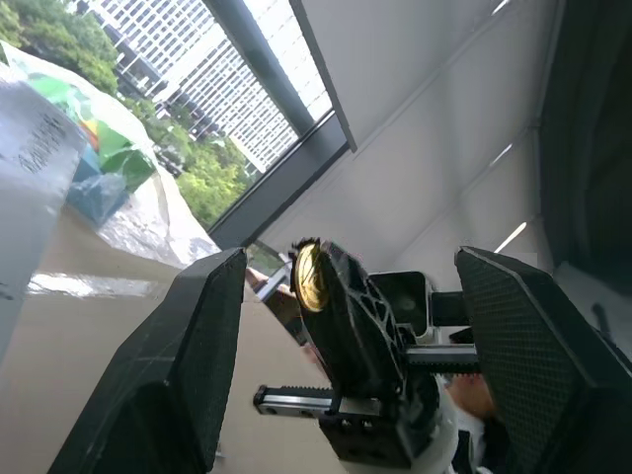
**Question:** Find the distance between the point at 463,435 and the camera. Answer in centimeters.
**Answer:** Around 20.5 cm.

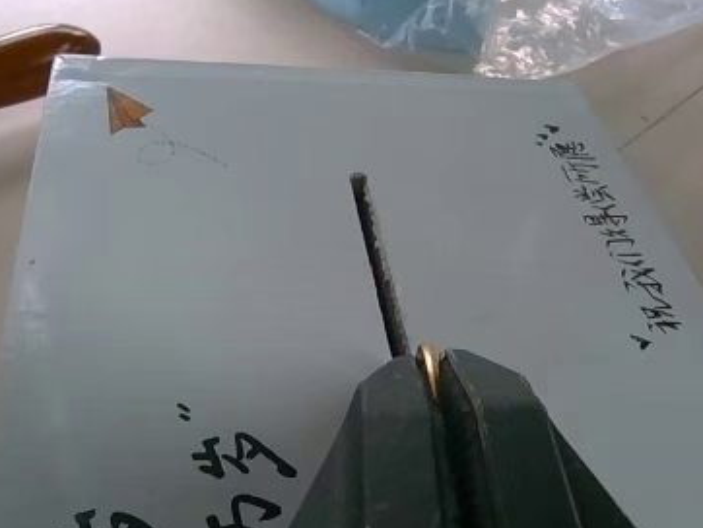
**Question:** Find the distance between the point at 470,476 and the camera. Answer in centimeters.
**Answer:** Around 7.0 cm.

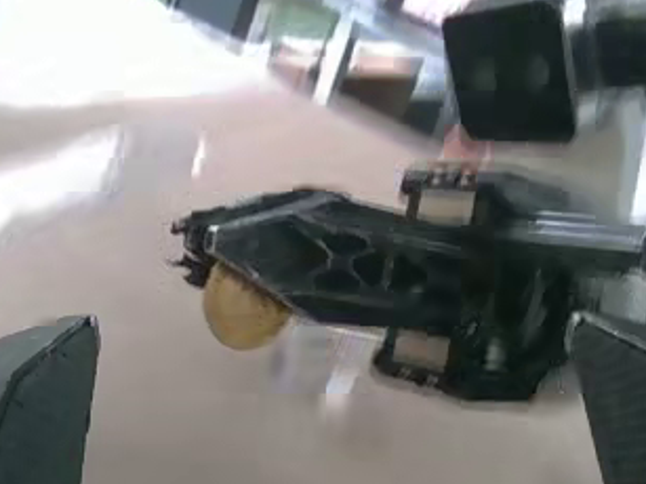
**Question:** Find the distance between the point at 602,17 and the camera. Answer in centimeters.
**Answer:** Around 21.6 cm.

